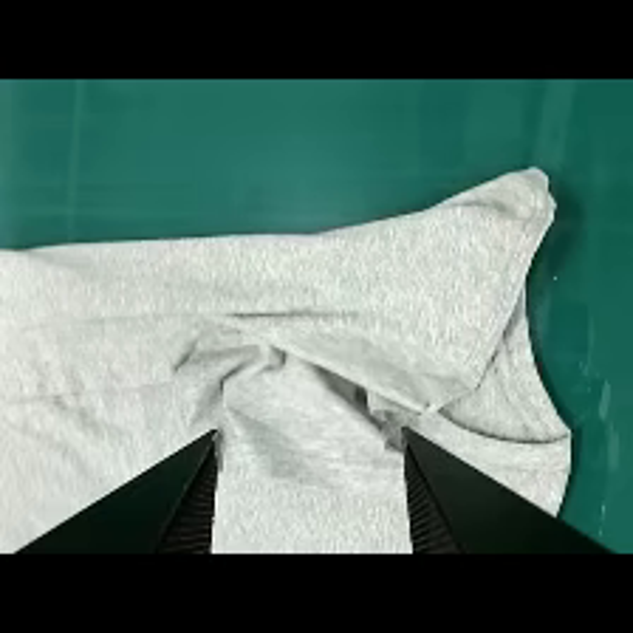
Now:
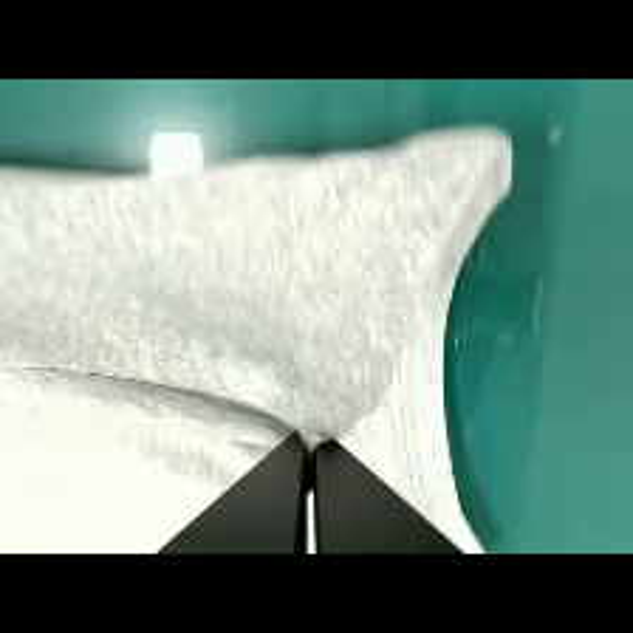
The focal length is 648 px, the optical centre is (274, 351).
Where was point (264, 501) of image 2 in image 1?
on the gripper
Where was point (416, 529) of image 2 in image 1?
on the gripper
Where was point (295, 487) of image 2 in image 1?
on the gripper
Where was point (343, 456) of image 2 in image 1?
on the gripper
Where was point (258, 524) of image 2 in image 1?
on the gripper
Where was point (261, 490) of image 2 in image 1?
on the gripper
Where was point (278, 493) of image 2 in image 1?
on the gripper
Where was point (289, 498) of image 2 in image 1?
on the gripper
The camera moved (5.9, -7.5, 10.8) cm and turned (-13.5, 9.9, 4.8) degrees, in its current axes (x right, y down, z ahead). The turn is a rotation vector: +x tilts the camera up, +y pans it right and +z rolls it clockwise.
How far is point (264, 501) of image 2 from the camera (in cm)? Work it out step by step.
Same point in image 1: it moves with the camera, so can't triangulate
Depth by eye ≈ 12.2 cm
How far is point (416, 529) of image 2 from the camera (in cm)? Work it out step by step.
Same point in image 1: it moves with the camera, so can't triangulate
Depth by eye ≈ 11.2 cm
